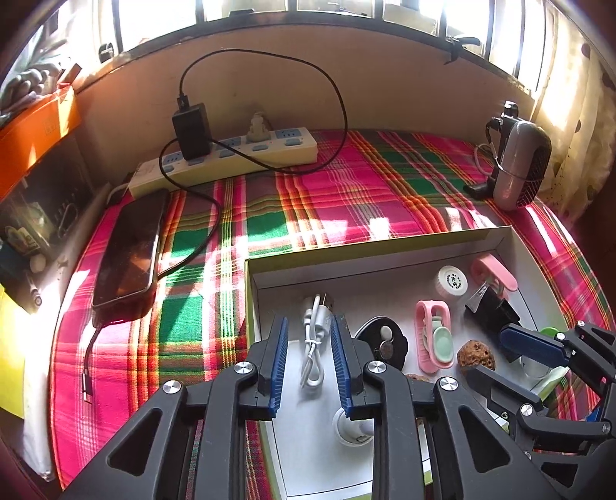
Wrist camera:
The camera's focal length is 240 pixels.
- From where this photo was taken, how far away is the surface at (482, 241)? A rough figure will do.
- 173mm.
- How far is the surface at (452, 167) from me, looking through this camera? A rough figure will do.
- 304mm.
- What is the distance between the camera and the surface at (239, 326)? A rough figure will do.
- 152mm.
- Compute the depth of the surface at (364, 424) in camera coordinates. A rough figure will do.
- 95mm.
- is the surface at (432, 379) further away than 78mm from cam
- Yes.
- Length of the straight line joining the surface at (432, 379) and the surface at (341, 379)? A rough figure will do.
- 87mm.
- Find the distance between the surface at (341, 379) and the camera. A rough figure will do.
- 80mm.
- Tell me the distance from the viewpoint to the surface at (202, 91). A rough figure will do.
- 267mm.
